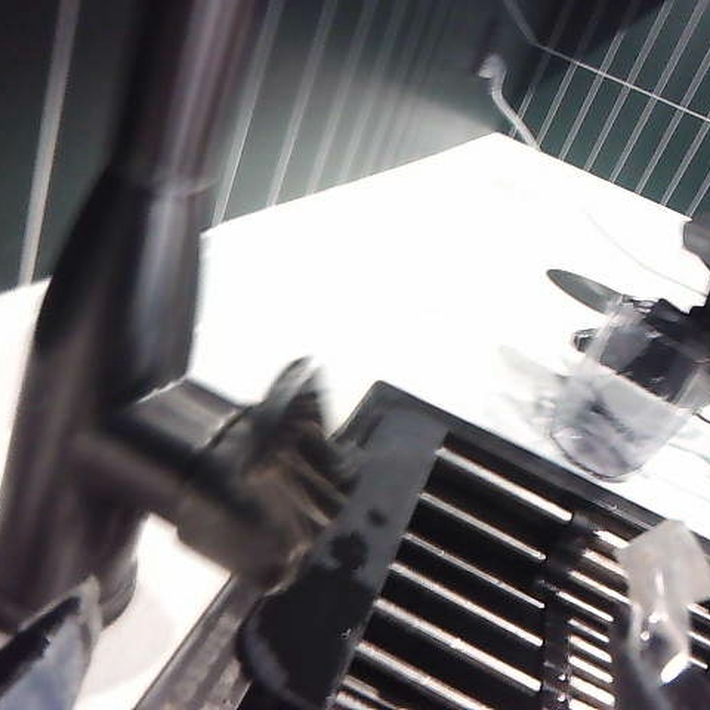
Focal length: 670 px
Q1. If an object at the centre and the slotted black rack at x=463, y=587 were listed from right to left, would the slotted black rack at x=463, y=587 be listed before or after the centre object?
A1. Before.

Q2. If someone wants to set a spoon beside the faucet at x=122, y=440 on the same side as the gripper, which side, left or right, in the camera's view should they use?
A2. Right.

Q3. To group a napkin with the slotted black rack at x=463, y=587, which side of the photo, left or right, should it be placed on?
A3. Right.

